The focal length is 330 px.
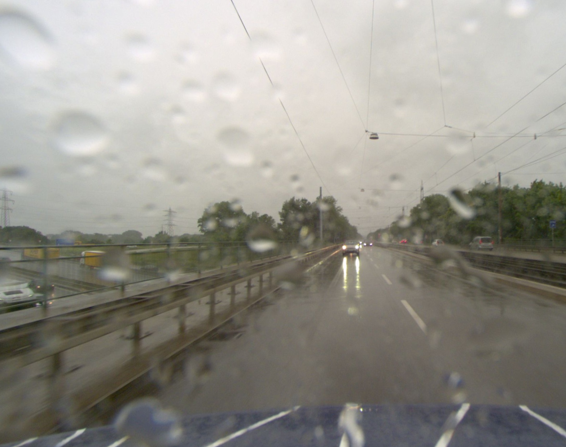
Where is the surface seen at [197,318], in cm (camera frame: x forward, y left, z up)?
(721, 167, -196)

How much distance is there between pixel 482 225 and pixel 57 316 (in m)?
61.1

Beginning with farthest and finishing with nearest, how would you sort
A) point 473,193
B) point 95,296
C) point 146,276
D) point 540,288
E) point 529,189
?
1. point 473,193
2. point 529,189
3. point 146,276
4. point 95,296
5. point 540,288

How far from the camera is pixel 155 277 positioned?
12.1 meters

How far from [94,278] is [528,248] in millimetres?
49167

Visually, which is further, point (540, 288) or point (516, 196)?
point (516, 196)

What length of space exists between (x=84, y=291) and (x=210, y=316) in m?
3.93

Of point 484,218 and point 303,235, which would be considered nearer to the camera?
point 484,218

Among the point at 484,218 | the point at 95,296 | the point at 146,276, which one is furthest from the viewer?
the point at 484,218

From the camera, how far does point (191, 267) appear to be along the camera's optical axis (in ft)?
47.1

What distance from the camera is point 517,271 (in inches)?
495

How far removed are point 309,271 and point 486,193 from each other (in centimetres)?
6288

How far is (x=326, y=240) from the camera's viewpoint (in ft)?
239

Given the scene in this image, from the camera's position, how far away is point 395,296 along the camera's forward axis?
8.38 metres

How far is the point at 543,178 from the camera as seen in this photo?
42372 mm

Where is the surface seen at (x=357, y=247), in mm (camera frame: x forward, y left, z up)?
(31765, -7491, -2362)

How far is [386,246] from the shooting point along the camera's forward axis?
51047mm

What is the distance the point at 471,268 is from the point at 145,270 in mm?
13742

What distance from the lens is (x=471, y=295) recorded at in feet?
26.1

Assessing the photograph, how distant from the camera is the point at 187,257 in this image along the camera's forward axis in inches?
552

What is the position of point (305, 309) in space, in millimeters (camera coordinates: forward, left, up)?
(7799, -567, -2044)

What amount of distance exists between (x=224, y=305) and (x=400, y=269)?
416 inches
